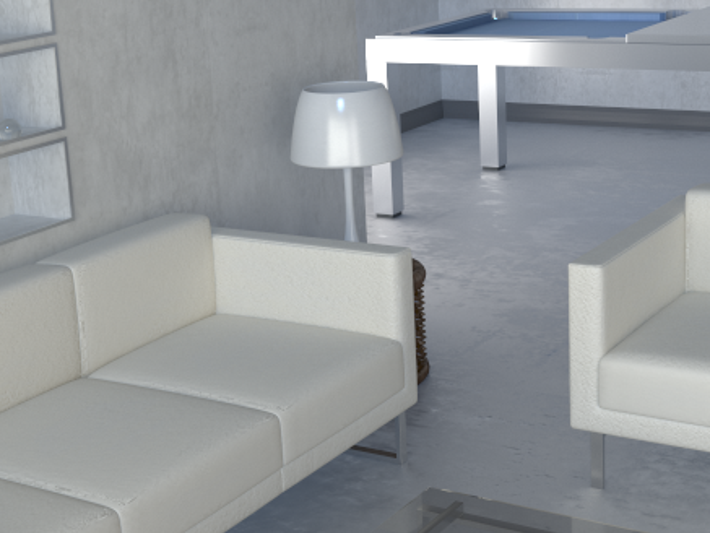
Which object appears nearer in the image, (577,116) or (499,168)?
(499,168)

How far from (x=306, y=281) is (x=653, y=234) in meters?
0.93

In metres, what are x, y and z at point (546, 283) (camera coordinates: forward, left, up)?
(5.48, -0.72, -0.06)

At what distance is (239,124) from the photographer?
4495 mm

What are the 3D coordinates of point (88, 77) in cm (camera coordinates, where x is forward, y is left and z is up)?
(389, 72, 51)

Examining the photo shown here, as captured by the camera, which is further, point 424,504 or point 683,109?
point 683,109

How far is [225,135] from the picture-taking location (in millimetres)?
4437

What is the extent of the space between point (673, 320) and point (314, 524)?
107 centimetres

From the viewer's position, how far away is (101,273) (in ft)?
12.0

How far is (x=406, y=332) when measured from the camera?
12.6 ft

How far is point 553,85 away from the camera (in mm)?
8603

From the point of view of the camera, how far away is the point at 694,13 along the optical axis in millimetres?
6333

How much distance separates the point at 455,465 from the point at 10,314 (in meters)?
1.27

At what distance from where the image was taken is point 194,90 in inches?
169

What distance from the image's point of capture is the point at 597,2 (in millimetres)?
8326

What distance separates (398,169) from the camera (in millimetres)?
6572

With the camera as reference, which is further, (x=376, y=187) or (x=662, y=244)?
(x=376, y=187)

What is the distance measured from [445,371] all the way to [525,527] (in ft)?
5.00

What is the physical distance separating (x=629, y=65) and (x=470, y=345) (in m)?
1.60

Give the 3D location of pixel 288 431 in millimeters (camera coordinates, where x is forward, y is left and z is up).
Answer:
(3369, 156, -385)

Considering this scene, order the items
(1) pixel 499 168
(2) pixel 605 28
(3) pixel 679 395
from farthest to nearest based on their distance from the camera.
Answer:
(1) pixel 499 168 > (2) pixel 605 28 > (3) pixel 679 395

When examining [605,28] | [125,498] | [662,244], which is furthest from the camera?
[605,28]

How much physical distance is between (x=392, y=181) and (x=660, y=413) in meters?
3.15
